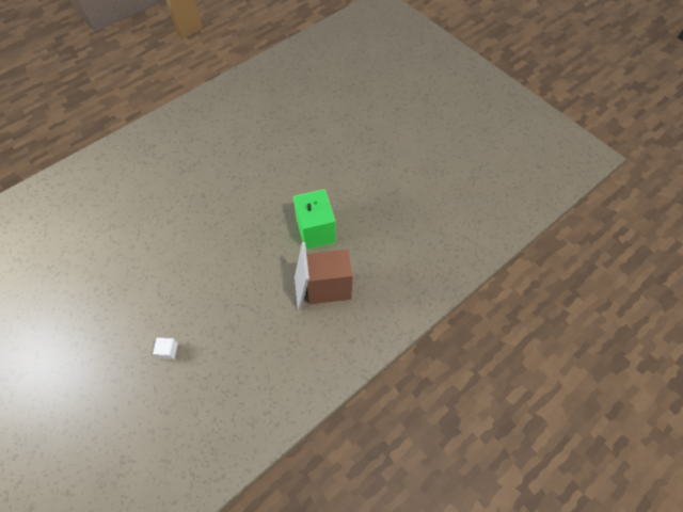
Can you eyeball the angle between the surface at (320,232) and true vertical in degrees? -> 0°
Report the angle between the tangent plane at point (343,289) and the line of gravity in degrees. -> 0°
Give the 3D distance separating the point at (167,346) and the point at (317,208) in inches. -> 12.0 in
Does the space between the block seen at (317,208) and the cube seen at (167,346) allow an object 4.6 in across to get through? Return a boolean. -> true
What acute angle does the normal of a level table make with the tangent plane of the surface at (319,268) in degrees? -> 90°
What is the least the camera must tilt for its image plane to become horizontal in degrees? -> 28°
